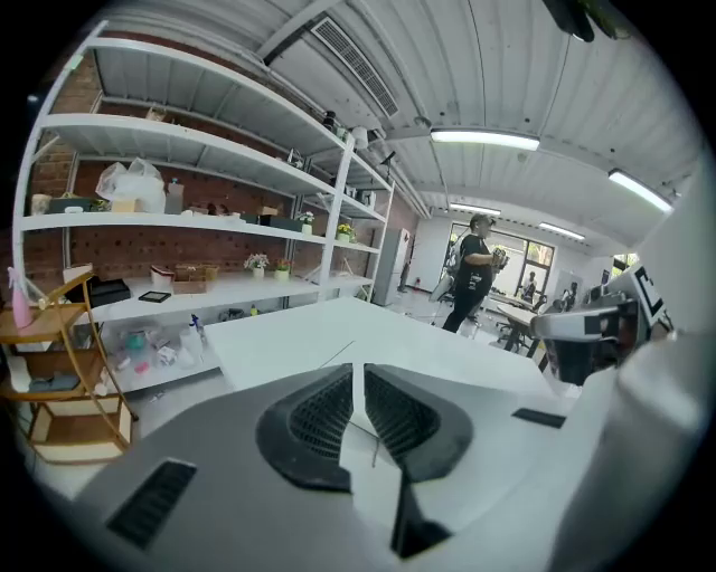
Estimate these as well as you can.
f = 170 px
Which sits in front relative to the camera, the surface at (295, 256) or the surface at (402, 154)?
The surface at (295, 256).

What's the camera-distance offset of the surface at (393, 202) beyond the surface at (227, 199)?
2.62 m.

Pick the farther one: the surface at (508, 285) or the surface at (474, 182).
The surface at (508, 285).

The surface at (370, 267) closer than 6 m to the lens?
Yes.

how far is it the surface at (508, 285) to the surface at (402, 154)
4.57 m.

